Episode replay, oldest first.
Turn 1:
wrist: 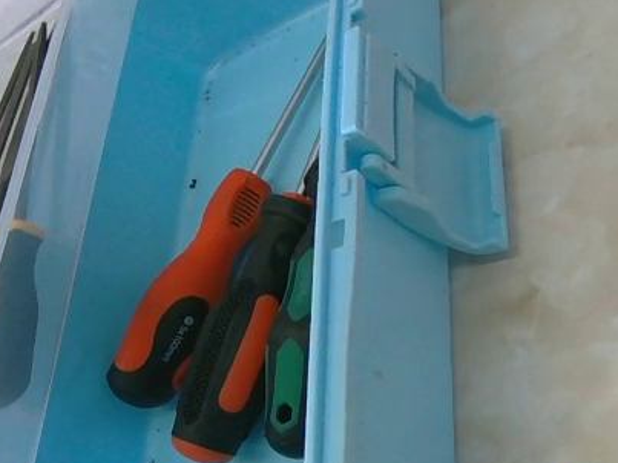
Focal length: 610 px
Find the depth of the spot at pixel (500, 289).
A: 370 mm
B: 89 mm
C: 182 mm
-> C
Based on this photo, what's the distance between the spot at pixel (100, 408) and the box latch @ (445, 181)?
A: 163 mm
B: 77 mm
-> A
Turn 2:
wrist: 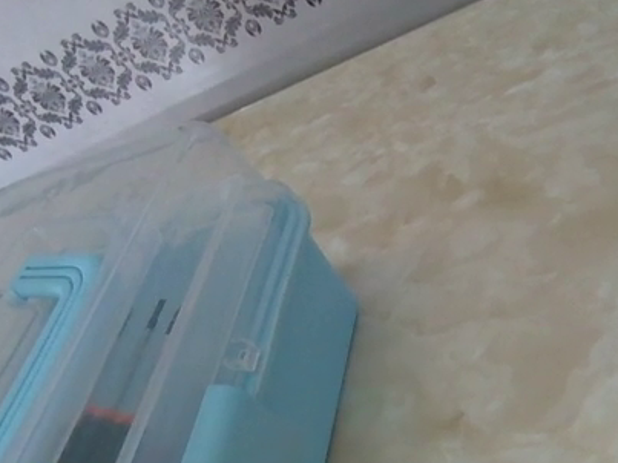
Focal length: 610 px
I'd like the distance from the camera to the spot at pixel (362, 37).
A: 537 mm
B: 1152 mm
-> A
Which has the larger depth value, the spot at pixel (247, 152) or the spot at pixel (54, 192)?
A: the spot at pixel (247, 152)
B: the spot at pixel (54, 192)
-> A
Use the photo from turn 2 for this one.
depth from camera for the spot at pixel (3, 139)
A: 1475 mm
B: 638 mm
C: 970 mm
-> B
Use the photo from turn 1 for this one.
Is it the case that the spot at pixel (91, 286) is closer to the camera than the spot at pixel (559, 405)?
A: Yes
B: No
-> B
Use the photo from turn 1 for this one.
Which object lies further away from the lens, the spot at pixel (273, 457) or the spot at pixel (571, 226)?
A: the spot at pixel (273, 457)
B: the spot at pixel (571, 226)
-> A
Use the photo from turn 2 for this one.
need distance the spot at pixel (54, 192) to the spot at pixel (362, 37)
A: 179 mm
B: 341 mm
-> B
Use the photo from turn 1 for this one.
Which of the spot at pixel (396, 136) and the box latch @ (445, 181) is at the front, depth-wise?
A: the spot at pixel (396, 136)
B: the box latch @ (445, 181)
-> A
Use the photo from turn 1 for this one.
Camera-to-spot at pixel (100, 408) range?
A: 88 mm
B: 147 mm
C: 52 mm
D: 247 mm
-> D
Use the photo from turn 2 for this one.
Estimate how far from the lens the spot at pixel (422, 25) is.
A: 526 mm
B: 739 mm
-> A
